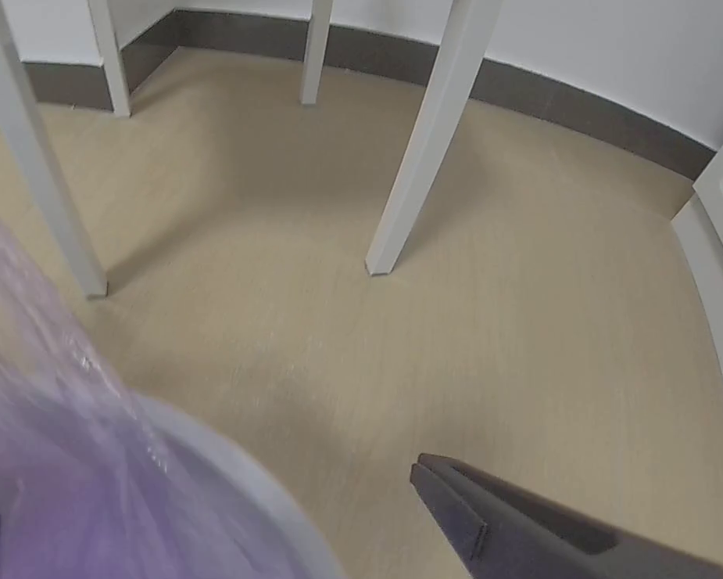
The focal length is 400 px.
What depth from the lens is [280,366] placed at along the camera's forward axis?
40.4 centimetres

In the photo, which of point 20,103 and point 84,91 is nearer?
point 20,103

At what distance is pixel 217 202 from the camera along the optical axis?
1.654 feet

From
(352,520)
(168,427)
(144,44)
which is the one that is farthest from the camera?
(144,44)

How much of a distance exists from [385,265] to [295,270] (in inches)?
4.16

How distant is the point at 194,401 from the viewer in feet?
1.173

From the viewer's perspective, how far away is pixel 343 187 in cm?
57.5

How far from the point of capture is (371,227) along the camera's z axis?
1.778 feet

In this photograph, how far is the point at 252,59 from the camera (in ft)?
2.455

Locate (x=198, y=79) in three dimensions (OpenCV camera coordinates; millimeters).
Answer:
(-291, -406, 670)

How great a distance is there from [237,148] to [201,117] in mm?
107

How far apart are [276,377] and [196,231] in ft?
0.700

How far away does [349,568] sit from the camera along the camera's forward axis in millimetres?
319

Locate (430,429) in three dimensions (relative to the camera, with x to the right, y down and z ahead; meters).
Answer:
(0.073, 0.138, 0.409)

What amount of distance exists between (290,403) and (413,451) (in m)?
0.128

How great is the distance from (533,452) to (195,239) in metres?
0.453

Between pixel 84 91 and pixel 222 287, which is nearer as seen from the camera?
pixel 222 287

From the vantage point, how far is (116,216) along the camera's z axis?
1.483 feet

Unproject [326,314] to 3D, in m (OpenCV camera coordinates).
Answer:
(-0.038, 0.028, 0.451)

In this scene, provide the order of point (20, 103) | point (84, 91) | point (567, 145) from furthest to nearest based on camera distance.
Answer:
point (567, 145), point (84, 91), point (20, 103)

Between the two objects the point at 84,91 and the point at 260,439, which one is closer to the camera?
the point at 260,439

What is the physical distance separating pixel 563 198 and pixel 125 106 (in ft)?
2.495

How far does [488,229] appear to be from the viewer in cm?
59.7
